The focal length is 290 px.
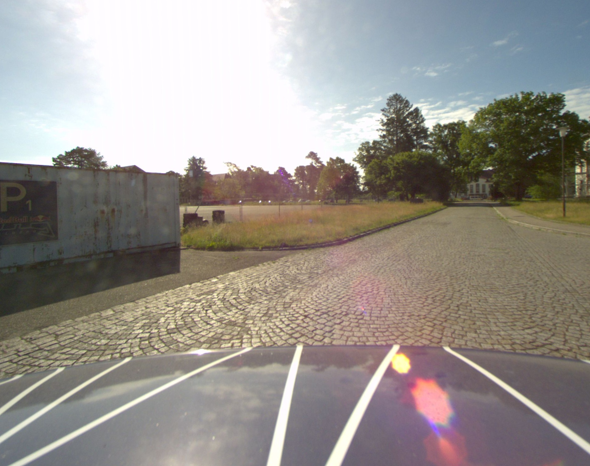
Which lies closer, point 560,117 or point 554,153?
point 560,117

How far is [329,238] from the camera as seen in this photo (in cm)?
1090

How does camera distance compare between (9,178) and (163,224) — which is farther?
(163,224)

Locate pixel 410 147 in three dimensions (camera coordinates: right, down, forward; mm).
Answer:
(29590, -21975, 70439)

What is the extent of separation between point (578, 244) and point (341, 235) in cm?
787

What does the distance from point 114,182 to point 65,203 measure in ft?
4.27

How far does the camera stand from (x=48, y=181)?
7181 mm

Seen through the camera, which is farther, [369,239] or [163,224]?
[369,239]

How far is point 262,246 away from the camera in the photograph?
10074 millimetres

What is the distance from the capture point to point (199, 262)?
8.41 metres

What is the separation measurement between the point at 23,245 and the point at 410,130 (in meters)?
78.5

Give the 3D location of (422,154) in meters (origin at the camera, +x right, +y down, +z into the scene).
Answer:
(25.49, -15.64, 54.94)

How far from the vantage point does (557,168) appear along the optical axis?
41.5m

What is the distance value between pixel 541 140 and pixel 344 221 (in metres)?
44.0

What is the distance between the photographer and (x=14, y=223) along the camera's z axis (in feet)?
22.2

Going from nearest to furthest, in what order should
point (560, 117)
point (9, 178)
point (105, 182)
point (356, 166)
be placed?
point (9, 178) < point (105, 182) < point (560, 117) < point (356, 166)

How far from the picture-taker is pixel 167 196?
976cm

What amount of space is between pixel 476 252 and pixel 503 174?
1779 inches

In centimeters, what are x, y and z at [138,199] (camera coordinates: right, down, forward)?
(-489, -108, 899)

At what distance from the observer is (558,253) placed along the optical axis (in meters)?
7.89

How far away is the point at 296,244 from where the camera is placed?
403 inches

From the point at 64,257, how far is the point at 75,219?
3.30 ft

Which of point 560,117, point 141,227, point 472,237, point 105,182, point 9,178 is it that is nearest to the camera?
point 9,178
